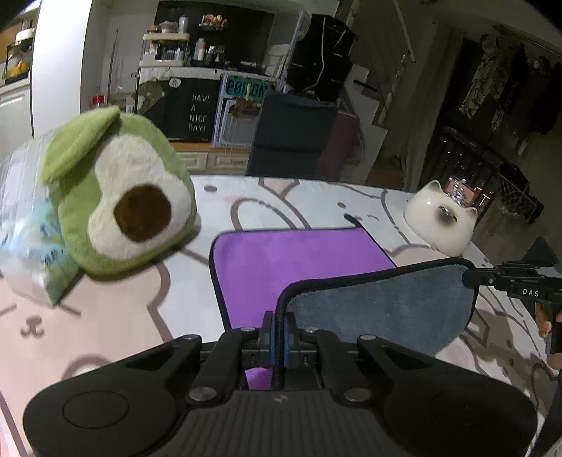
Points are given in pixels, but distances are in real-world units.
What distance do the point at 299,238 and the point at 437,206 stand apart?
32.8 centimetres

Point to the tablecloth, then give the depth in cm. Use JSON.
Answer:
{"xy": [105, 316], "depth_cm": 22.6}

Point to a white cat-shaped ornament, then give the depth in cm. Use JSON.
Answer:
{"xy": [439, 221], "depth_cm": 47.9}

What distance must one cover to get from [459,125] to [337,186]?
8.872 ft

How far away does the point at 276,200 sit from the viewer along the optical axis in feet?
1.540

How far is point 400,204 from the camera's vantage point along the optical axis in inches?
24.52

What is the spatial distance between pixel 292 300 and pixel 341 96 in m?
2.166

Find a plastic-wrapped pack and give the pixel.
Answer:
[25,229]

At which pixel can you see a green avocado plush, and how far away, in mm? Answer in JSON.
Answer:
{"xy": [119, 200], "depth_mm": 229}

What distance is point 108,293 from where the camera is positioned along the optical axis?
0.246 m

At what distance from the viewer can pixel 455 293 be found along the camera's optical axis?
257 mm

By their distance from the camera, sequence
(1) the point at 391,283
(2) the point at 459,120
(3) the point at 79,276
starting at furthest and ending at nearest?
1. (2) the point at 459,120
2. (3) the point at 79,276
3. (1) the point at 391,283

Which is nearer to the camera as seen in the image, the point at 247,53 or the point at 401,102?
the point at 247,53

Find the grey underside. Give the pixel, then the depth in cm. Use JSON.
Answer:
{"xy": [383, 309], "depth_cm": 20.2}

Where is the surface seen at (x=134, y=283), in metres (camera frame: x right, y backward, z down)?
(-0.167, -0.267, 0.031)

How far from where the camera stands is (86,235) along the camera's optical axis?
0.211 metres

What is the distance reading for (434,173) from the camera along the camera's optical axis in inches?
102.02

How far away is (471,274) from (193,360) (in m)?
0.316

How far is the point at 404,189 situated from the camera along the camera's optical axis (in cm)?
278.1

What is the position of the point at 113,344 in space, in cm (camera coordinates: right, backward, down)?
(-16.2, -20.8, 8.5)

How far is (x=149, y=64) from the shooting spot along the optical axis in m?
1.270

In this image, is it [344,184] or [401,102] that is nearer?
[344,184]
